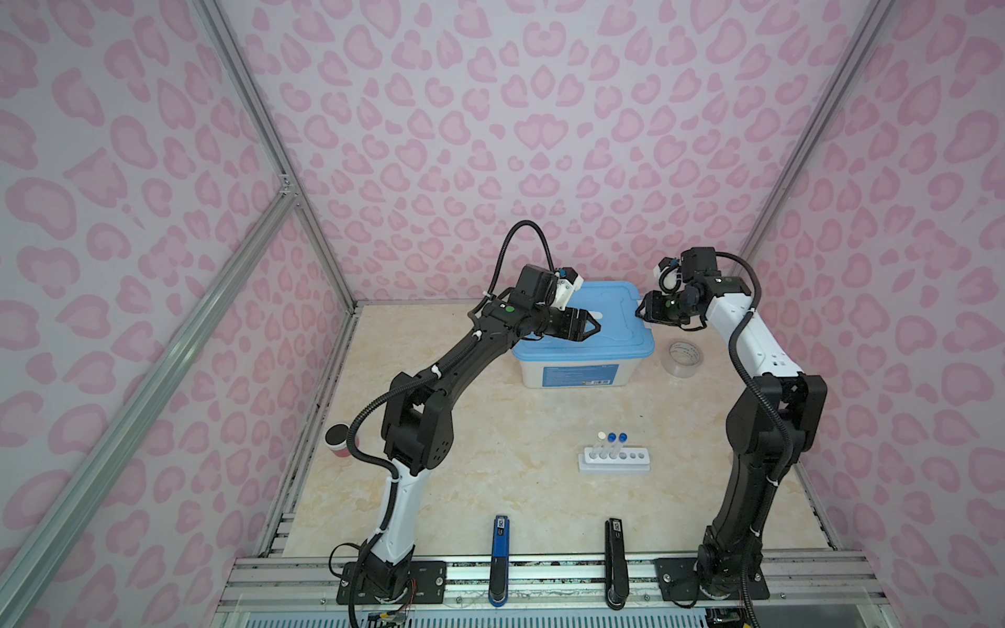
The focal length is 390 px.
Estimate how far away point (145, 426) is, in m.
0.55
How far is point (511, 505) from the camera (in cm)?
84.3
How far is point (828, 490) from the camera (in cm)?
86.6
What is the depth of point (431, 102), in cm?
84.3
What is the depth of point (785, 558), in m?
0.78
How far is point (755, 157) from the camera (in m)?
0.93
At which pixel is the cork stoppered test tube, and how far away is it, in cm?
(601, 436), 76.9 cm
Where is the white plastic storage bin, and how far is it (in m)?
(605, 373), 0.956 m
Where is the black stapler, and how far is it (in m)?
(616, 579), 0.698 m
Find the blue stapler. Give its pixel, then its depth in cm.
(499, 576), 70.9 cm
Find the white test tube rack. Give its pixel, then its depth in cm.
(629, 460), 85.8 cm
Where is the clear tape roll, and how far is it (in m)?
(682, 359), 1.081 m
